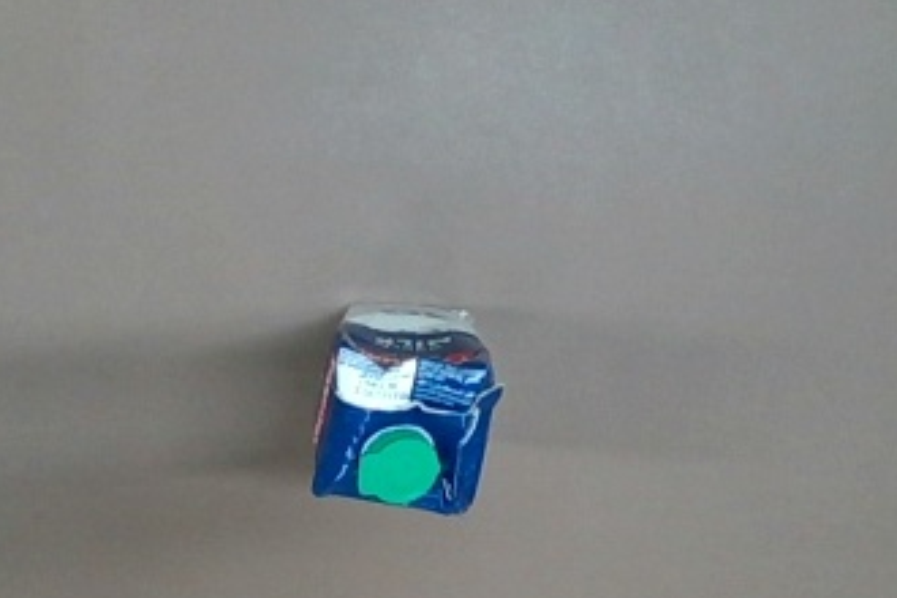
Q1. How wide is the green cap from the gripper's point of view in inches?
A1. ~1.3 inches

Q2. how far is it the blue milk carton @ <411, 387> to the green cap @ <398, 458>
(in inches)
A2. ~1.2 inches

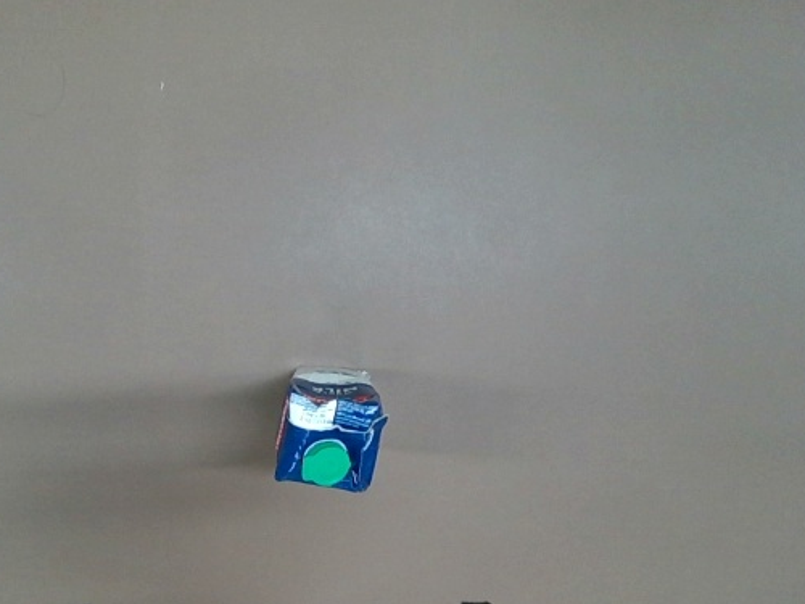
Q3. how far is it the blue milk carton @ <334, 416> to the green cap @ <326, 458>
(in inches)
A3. ~1.2 inches

